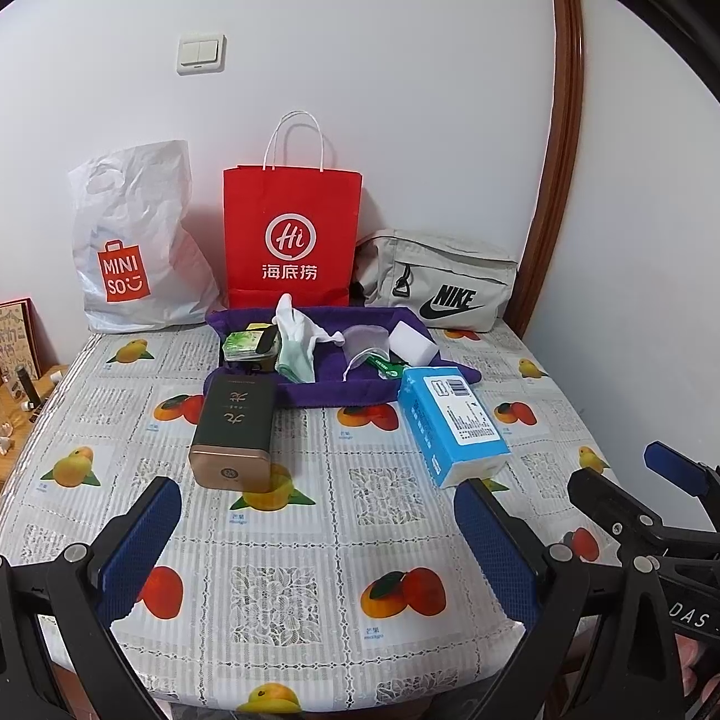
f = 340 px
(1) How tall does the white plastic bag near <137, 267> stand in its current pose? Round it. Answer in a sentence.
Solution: I'd say 31 centimeters.
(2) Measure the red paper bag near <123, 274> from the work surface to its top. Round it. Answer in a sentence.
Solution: Its top is 18 centimeters up.
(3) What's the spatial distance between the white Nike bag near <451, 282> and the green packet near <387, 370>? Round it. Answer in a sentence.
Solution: It's about 26 centimeters.
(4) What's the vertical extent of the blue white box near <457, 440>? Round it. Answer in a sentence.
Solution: Its top is 6 centimeters up.
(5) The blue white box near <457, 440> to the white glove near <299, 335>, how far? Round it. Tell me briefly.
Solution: Around 26 centimeters, point to point.
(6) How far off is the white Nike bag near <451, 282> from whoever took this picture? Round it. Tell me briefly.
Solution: 60 centimeters.
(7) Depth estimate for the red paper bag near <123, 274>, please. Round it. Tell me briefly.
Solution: 45 centimeters or so.
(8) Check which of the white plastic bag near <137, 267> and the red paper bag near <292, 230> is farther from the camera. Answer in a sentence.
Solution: The red paper bag is further away.
